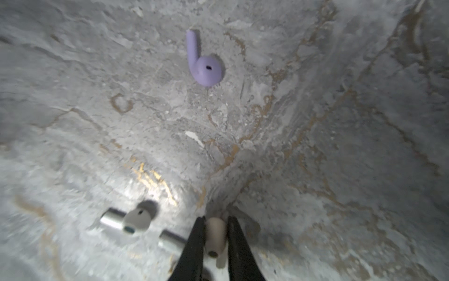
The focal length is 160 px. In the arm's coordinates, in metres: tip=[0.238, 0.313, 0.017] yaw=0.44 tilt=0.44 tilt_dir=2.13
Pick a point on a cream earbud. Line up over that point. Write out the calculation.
Cream earbud: at (215, 237)
Going straight down, the gripper lands at: (214, 225)
Offset right in the picture ≈ 0.001 m
Offset up in the picture ≈ -0.003 m
Picture right, in the arm's axes = (cos(yaw), sin(yaw)) = (cos(0.44), sin(0.44)) = (0.905, 0.426)
Picture up, in the arm's axes = (-sin(yaw), cos(yaw)) = (-0.426, 0.905)
Move = offset right · picture right + offset up · picture up = 0.001 · (0.905, 0.426) + (-0.003) · (-0.426, 0.905) = (0.002, -0.002) m
Target = tip + move = (0.238, 0.313) + (0.002, -0.002) = (0.240, 0.311) m
Distance to move = √(0.002² + (-0.002)²) = 0.003 m
Lined up to begin with (within 0.02 m)? 0.003 < 0.02, so yes
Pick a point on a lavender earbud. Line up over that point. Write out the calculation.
Lavender earbud: at (204, 63)
Going straight down, the gripper lands at: (214, 225)
Offset right in the picture ≈ -0.004 m
Offset up in the picture ≈ 0.088 m
Picture right, in the arm's axes = (cos(yaw), sin(yaw)) = (cos(0.44), sin(0.44)) = (0.905, 0.426)
Picture up, in the arm's axes = (-sin(yaw), cos(yaw)) = (-0.426, 0.905)
Move = offset right · picture right + offset up · picture up = -0.004 · (0.905, 0.426) + 0.088 · (-0.426, 0.905) = (-0.041, 0.078) m
Target = tip + move = (0.238, 0.313) + (-0.041, 0.078) = (0.197, 0.391) m
Distance to move = √((-0.041)² + 0.078²) = 0.088 m
Lined up to begin with (within 0.02 m)? 0.088 ≥ 0.02, so no
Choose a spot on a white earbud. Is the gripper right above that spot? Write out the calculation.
White earbud: at (132, 220)
Going straight down, the gripper lands at: (214, 225)
Offset right in the picture ≈ -0.047 m
Offset up in the picture ≈ 0.006 m
Picture right, in the arm's axes = (cos(yaw), sin(yaw)) = (cos(0.44), sin(0.44)) = (0.905, 0.426)
Picture up, in the arm's axes = (-sin(yaw), cos(yaw)) = (-0.426, 0.905)
Move = offset right · picture right + offset up · picture up = -0.047 · (0.905, 0.426) + 0.006 · (-0.426, 0.905) = (-0.045, -0.015) m
Target = tip + move = (0.238, 0.313) + (-0.045, -0.015) = (0.193, 0.298) m
Distance to move = √((-0.045)² + (-0.015)²) = 0.047 m
Lined up (within 0.02 m)? 0.047 ≥ 0.02, so no
